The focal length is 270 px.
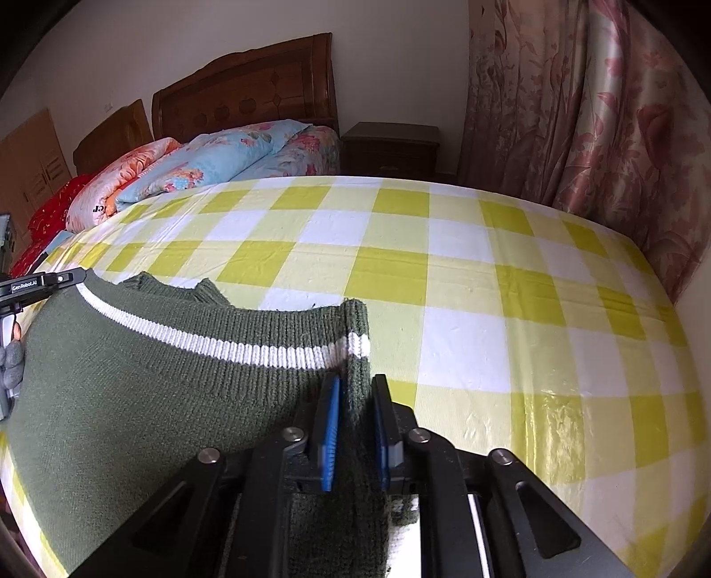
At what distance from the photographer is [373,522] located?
80 millimetres

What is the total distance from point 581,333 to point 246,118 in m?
1.86

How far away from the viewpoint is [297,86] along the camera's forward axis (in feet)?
3.70

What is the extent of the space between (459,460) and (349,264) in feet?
0.54

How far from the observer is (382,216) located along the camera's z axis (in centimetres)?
25.0

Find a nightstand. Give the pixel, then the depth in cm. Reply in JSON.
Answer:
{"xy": [392, 148], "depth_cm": 112.5}

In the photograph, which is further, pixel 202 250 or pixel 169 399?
pixel 202 250

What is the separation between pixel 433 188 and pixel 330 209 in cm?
12.3

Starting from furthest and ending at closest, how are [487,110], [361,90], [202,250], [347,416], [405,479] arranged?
1. [361,90]
2. [487,110]
3. [202,250]
4. [347,416]
5. [405,479]

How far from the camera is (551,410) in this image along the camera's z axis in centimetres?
12.3

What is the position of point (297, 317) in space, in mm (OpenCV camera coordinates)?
(-30, 4, 148)

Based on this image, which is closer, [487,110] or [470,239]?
[470,239]

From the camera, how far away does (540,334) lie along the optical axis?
0.16m

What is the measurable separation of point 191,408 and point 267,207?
0.765 feet

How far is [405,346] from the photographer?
161 millimetres

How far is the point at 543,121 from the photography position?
1.047 ft

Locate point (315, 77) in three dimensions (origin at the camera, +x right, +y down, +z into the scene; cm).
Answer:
(-20.2, -127.2, 107.7)

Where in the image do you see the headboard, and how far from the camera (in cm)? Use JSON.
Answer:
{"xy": [248, 88], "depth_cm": 115.8}

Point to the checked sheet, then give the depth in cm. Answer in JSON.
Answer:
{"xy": [466, 284], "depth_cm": 18.9}

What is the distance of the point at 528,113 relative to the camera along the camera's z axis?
0.39 m
